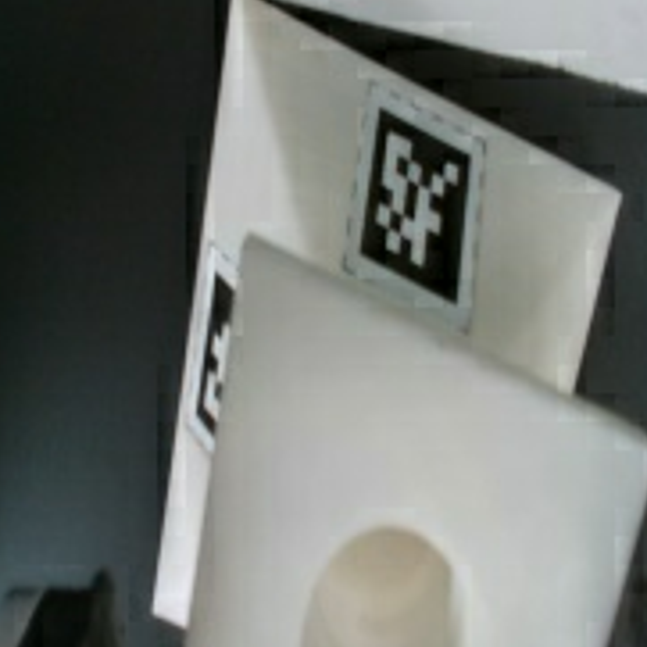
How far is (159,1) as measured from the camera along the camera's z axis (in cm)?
12.8

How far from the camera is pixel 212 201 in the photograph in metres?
0.120

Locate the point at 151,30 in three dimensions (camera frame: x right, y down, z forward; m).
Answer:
(-0.039, -0.037, 0.129)

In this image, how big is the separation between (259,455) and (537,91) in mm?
88

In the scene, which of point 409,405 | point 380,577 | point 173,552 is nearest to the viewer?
point 409,405

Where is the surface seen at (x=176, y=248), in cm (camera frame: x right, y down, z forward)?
(-3.5, -1.0, 13.7)

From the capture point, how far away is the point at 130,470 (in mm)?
146

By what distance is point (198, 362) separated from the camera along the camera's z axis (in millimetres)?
127

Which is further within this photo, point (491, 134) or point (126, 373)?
point (126, 373)

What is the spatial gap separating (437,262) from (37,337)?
0.321 ft

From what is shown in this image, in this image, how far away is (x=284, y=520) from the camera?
0.075 meters

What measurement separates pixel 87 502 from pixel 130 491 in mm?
11

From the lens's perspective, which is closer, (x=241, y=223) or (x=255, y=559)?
(x=255, y=559)

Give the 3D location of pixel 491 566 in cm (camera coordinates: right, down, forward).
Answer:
(2.3, 1.9, 7.6)

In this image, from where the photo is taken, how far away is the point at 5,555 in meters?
0.150

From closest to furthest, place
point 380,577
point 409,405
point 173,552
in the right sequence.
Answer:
point 409,405, point 380,577, point 173,552

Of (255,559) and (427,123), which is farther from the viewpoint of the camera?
(427,123)

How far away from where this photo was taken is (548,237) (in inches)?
4.69

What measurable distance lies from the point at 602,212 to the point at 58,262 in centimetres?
12.5

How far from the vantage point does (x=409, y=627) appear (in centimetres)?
10.1

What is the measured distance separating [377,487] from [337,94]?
0.189 ft

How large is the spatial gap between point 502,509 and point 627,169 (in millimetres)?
80

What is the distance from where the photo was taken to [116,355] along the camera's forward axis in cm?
14.1
